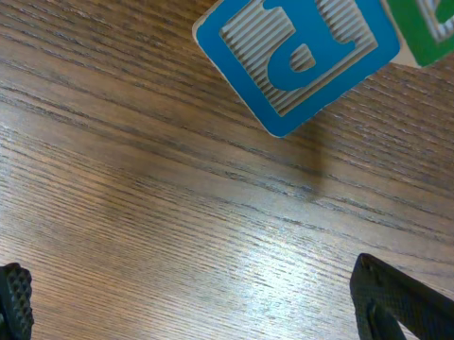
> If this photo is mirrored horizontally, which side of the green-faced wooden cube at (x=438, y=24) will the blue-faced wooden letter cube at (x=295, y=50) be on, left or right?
Right.
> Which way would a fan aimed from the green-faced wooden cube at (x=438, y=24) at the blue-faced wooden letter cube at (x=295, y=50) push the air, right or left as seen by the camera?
Left.
